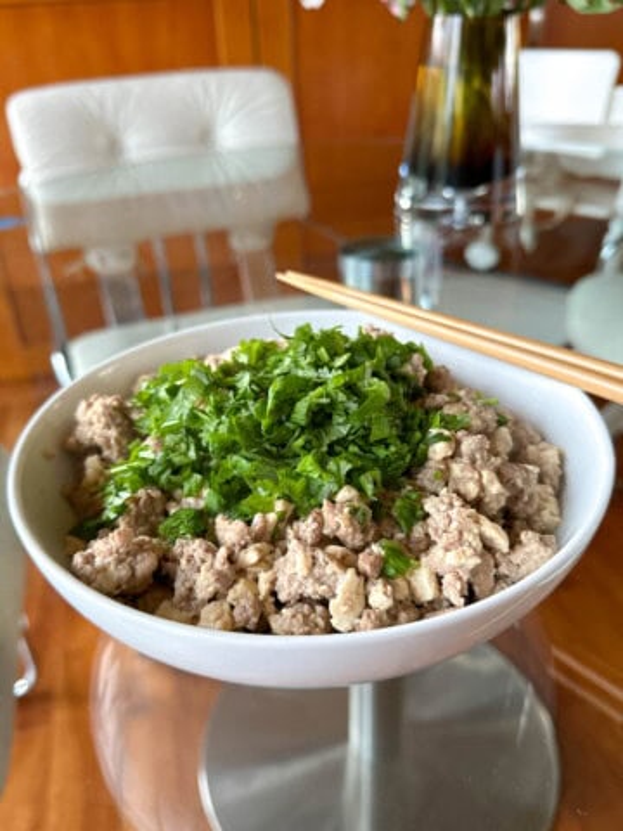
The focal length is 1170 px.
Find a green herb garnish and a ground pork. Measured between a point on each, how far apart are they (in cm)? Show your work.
Green herb garnish: pixel (281, 423), depth ≈ 45.4 cm
Ground pork: pixel (336, 535), depth ≈ 42.2 cm
Gap across the image ≈ 4.5 cm
Depth gap = 45.4 − 42.2 = 3.2 cm
Straight-line distance = √(gap across the image² + depth gap²) = √(4.5² + 3.2²) = 5.5 cm
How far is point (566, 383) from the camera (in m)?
0.482
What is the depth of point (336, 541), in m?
0.425
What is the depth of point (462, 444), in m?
0.448
